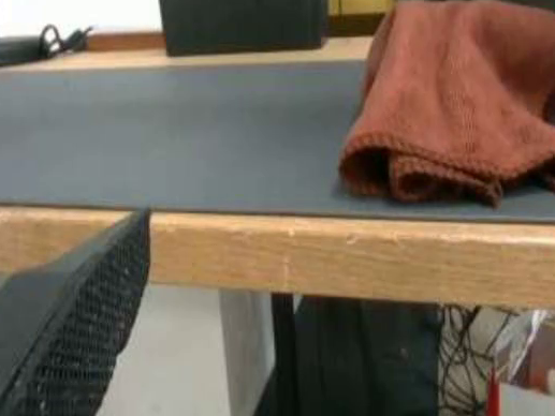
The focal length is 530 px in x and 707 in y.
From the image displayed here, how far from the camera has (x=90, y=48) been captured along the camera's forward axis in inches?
35.75

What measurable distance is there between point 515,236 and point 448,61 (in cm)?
8.5

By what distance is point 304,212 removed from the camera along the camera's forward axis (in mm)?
226

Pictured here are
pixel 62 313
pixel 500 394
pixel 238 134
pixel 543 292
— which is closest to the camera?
pixel 62 313

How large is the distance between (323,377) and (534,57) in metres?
1.100

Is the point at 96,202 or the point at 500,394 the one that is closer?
the point at 96,202

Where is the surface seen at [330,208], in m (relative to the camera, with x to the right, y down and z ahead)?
(0.023, 0.000, 0.226)

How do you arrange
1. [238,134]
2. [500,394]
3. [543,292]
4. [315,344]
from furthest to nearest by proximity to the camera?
[315,344] → [500,394] → [238,134] → [543,292]

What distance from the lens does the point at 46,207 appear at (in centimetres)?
26.1

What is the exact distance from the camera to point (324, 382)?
1.297 metres

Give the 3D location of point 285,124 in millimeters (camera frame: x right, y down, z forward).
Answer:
(6, -43, 357)

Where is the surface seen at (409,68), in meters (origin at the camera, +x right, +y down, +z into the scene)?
(0.063, -0.050, 0.241)

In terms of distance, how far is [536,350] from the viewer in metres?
1.033

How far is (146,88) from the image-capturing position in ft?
1.733

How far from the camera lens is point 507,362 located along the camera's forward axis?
0.976 meters

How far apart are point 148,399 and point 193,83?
2.531 ft

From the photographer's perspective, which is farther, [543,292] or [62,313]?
[543,292]

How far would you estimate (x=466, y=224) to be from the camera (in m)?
0.203

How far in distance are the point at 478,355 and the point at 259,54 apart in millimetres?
956

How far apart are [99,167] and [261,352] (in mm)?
998

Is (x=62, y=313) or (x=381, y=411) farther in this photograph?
(x=381, y=411)

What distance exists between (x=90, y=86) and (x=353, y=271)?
43.7 centimetres

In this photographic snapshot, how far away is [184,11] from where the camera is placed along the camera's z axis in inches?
28.92
